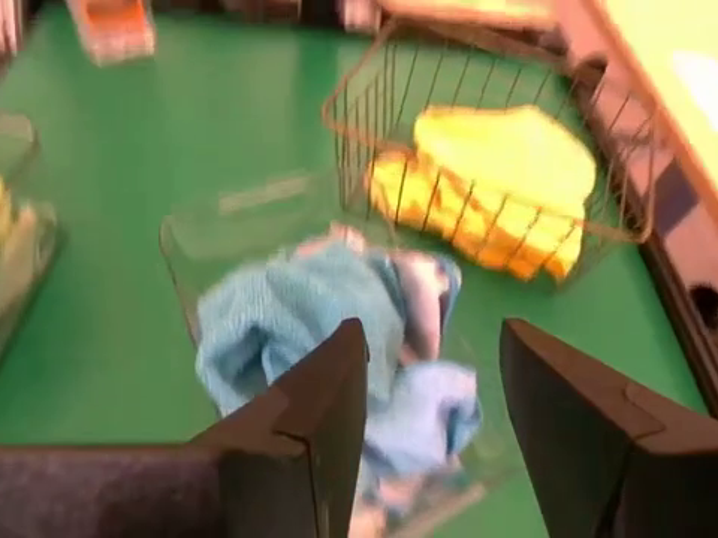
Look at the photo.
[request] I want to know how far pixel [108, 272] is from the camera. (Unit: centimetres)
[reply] Around 43.7 cm
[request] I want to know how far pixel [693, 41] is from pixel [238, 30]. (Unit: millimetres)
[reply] Around 756 mm
